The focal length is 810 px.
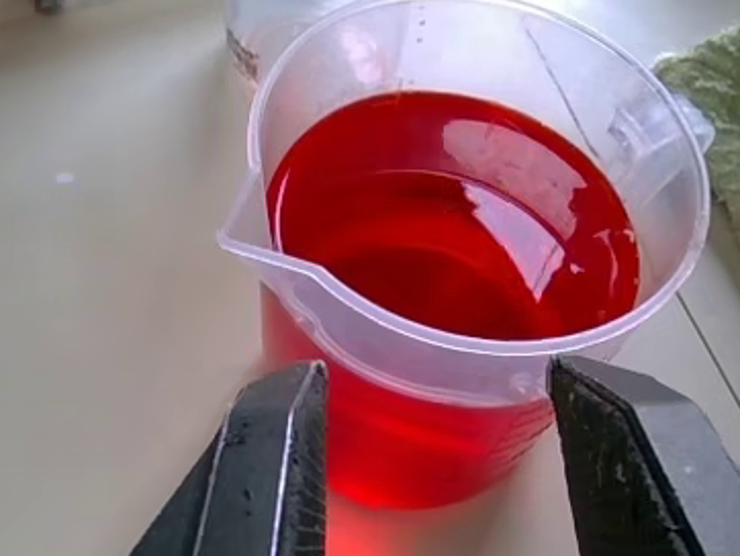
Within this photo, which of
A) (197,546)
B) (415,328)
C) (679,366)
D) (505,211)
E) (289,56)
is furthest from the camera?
(679,366)

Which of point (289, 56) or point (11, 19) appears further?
point (11, 19)

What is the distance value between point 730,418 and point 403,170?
0.421 feet

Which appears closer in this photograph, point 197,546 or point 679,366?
point 197,546

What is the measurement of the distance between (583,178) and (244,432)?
5.52 inches

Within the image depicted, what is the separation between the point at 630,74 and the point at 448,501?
0.365 feet

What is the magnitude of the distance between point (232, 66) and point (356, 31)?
0.391 ft

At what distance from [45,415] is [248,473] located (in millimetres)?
164

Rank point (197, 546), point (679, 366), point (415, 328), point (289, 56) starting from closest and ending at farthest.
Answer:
1. point (197, 546)
2. point (415, 328)
3. point (289, 56)
4. point (679, 366)

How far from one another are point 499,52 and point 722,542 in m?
0.151

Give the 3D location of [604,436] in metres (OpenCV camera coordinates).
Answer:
(0.023, 0.015, 0.079)

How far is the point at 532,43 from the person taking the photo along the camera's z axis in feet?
0.623

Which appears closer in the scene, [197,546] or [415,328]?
[197,546]

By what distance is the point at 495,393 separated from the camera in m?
0.143

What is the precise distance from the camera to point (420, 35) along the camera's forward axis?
19.1 centimetres

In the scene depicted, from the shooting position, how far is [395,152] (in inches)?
7.96

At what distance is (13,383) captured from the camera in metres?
0.217

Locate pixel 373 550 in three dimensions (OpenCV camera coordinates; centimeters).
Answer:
(0.1, 7.0, 20.5)

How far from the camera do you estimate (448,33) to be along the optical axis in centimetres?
19.2

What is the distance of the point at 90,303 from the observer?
0.234 metres

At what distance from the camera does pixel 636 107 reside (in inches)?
7.12

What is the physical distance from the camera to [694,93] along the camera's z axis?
31.2cm

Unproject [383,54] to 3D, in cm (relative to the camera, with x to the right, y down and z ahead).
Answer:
(0.3, -5.1, 19.0)
